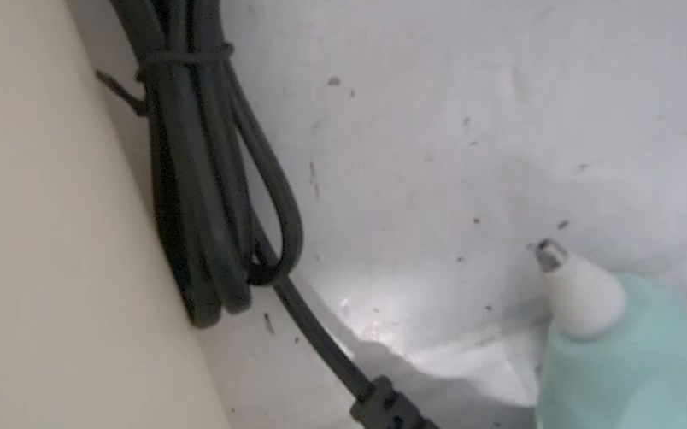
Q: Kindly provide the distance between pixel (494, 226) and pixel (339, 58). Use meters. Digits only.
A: 0.04
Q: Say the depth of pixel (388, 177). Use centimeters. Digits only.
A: 11
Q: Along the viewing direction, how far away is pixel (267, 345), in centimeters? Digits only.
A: 12
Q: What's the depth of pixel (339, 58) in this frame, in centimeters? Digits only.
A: 10
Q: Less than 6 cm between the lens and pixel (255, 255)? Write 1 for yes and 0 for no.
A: 0
